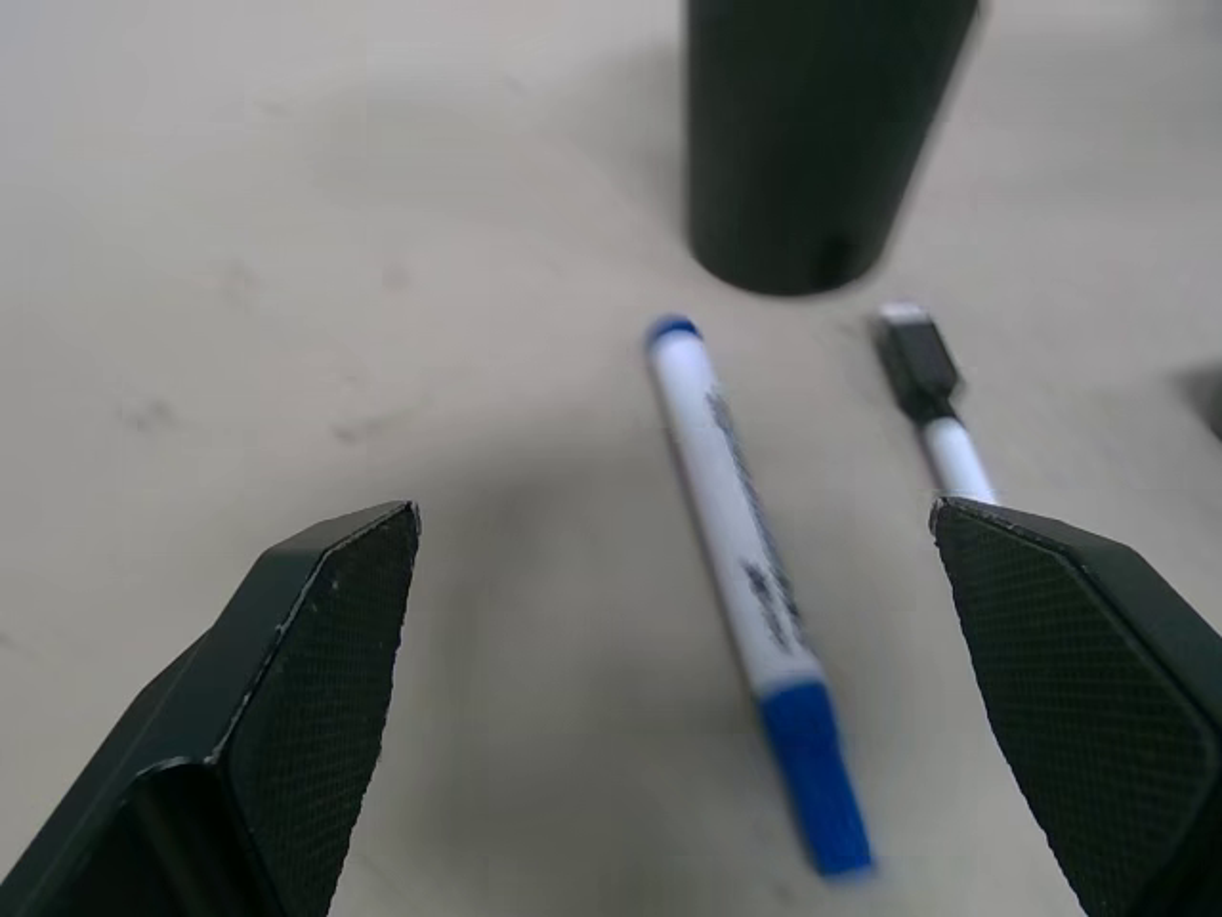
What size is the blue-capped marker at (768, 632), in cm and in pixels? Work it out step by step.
Physical size ≈ 12.1 cm
Endpoints: (660, 321), (851, 871)
Size in pixels = √((851 − 660)² + (871 − 321)²) = 582 px
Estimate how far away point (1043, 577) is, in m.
0.08
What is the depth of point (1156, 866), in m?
0.06
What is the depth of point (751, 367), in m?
0.19
